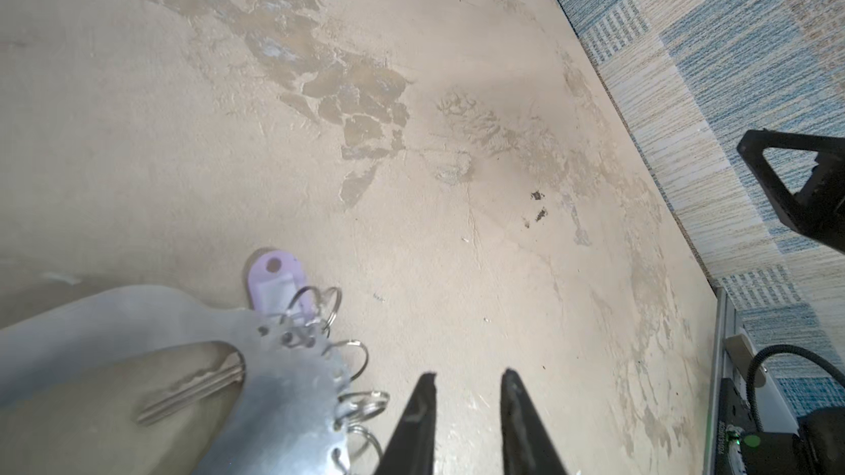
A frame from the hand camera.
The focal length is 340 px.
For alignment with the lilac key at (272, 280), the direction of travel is left.
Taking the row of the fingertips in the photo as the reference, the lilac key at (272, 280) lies above it.
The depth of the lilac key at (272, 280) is 0.155 m.
